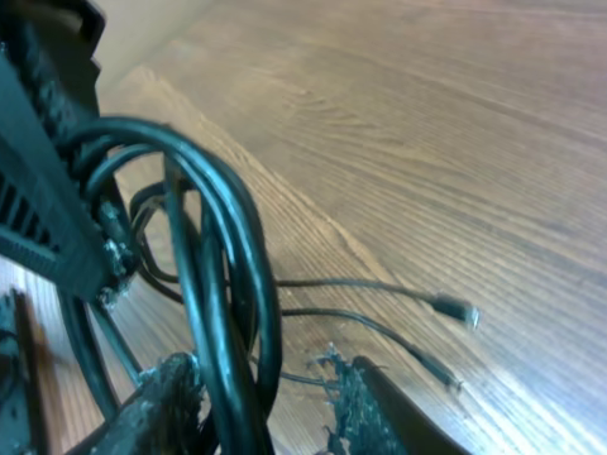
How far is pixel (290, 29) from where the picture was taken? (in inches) 27.5 inches
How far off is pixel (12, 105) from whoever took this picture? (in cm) 9.7 centimetres
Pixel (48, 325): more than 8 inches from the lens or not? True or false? True
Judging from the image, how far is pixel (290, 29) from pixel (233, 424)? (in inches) 28.6 inches
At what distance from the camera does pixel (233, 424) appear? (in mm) 80 millimetres
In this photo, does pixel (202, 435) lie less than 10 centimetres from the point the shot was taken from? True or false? True
